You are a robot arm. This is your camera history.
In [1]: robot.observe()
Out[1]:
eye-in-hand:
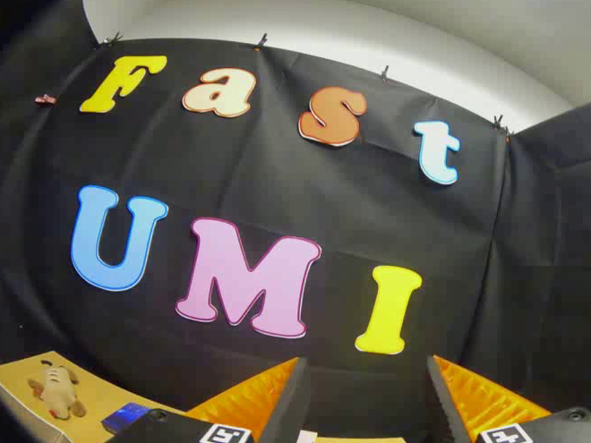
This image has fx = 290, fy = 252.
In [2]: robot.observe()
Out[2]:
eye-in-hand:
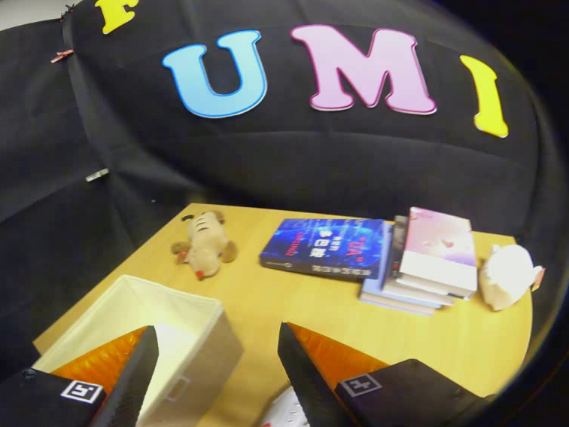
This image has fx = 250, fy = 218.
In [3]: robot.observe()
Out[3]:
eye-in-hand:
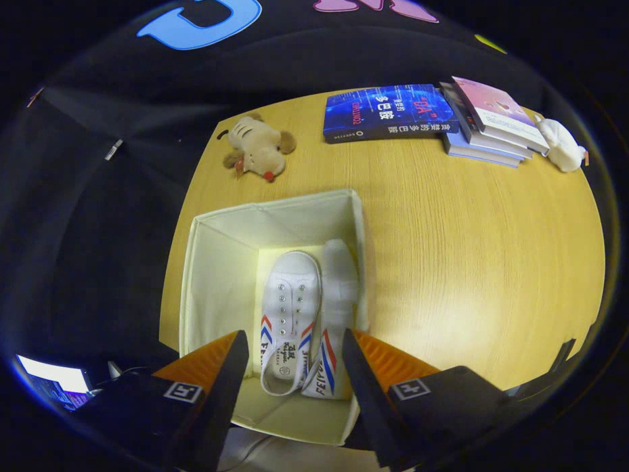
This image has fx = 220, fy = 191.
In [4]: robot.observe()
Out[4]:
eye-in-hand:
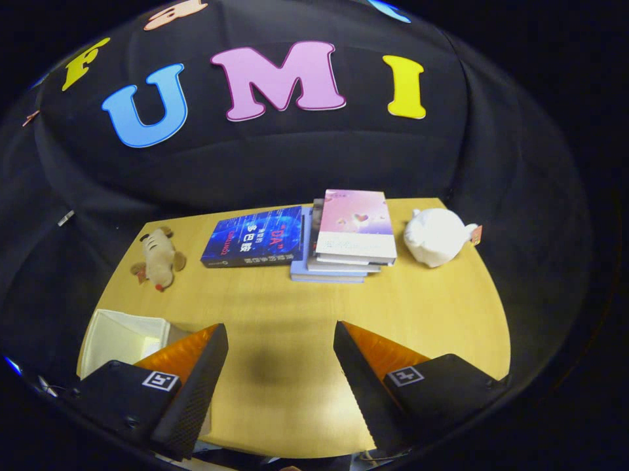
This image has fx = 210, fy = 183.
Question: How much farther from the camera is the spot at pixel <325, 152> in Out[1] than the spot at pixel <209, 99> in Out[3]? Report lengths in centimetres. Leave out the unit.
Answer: 33.4

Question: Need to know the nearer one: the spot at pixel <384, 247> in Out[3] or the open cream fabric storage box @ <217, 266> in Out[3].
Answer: open cream fabric storage box @ <217, 266> in Out[3]

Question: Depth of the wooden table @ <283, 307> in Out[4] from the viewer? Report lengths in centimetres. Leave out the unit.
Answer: 42.7

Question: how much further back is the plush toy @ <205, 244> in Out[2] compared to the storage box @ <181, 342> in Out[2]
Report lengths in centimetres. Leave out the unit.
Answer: 21.4

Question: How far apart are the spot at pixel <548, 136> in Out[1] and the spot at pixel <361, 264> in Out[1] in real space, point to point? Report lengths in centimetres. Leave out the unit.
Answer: 99.9

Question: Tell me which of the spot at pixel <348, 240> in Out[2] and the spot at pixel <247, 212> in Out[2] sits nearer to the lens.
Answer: spot at pixel <348, 240> in Out[2]

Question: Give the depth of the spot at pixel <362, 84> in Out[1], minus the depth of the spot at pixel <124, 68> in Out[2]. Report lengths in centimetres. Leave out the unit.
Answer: 38.1

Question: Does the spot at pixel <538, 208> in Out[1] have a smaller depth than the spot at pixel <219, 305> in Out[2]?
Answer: nope

